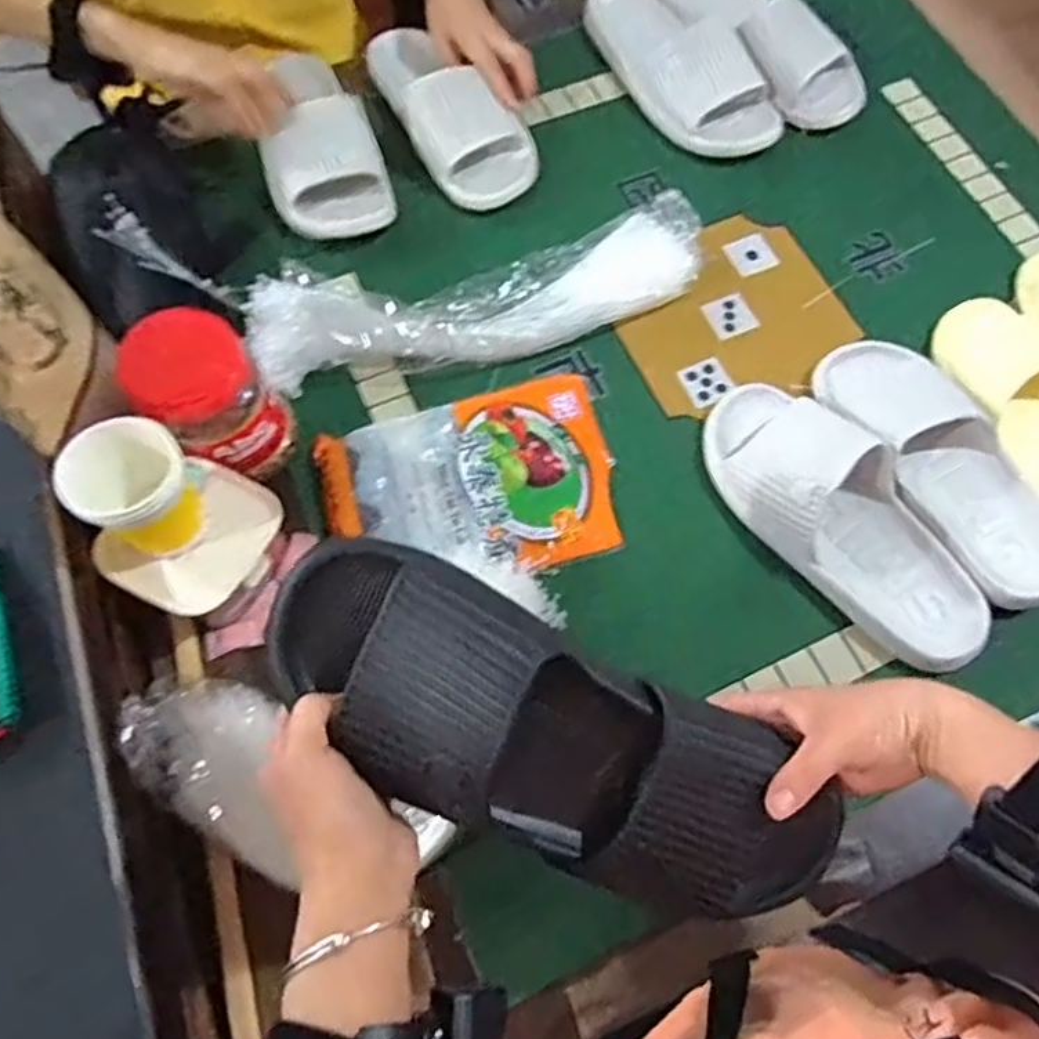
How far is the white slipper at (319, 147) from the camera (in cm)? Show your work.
Opposite edges: (289, 54), (346, 239)
Actual span parallel to the image plane ≈ 19.8 cm
Span in the image = √((346 - 289)² + (239 - 54)²) = 194 px
Focal length ≈ 830 px
Depth = focal length · actual span / span in the image = 830 · 19.8 / 194 = 84.7 cm
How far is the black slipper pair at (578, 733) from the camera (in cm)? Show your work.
Opposite edges: (275, 598), (824, 872)
Actual span parallel to the image plane ≈ 30.2 cm
Span in the image = √((824 - 275)² + (872 - 598)²) = 614 px
Depth = focal length · actual span / span in the image = 830 · 30.2 / 614 = 40.8 cm
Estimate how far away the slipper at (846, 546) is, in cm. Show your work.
Opposite edges: (719, 401), (988, 639)
Actual span parallel to the image plane ≈ 30.1 cm
Span in the image = √((988 - 719)² + (639 - 401)²) = 359 px
Depth = focal length · actual span / span in the image = 830 · 30.1 / 359 = 69.6 cm
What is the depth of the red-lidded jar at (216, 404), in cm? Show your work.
Opposite edges: (132, 326), (290, 454)
Actual span parallel to the image plane ≈ 16.2 cm
Span in the image = √((290 - 132)² + (454 - 326)²) = 203 px
Depth = focal length · actual span / span in the image = 830 · 16.2 / 203 = 66.2 cm
